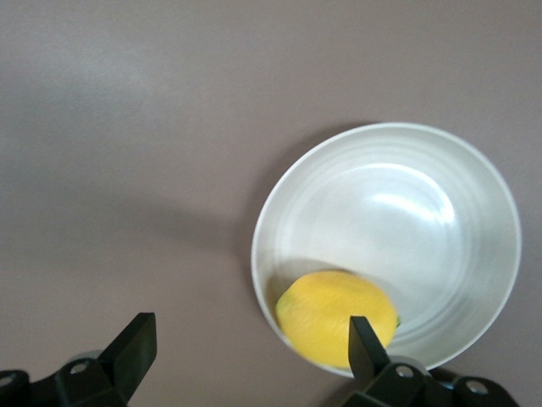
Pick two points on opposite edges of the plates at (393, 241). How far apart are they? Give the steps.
Real span: about 19.8 cm
Endpoints: (257, 220), (519, 262)
Span in pixels = sqrt((519 - 257)^2 + (262 - 220)^2) = 265 px
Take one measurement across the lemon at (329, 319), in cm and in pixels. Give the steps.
Real span: about 7.4 cm
Endpoints: (290, 343), (380, 289)
Span in pixels = sqrt((380 - 290)^2 + (343 - 289)^2) = 105 px
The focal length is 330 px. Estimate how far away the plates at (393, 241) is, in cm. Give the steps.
Depth = focal length * real span / span in pixels = 330 * 19.8 / 265 = 24.7 cm
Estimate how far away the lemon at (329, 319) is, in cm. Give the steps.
Depth = focal length * real span / span in pixels = 330 * 7.4 / 105 = 23.3 cm
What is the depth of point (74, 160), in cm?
25.4
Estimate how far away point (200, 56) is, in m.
0.241
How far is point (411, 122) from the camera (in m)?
0.249
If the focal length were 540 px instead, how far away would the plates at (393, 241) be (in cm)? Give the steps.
Depth = focal length * real span / span in pixels = 540 * 19.8 / 265 = 40.3 cm
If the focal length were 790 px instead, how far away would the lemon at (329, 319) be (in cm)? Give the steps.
Depth = focal length * real span / span in pixels = 790 * 7.4 / 105 = 55.7 cm
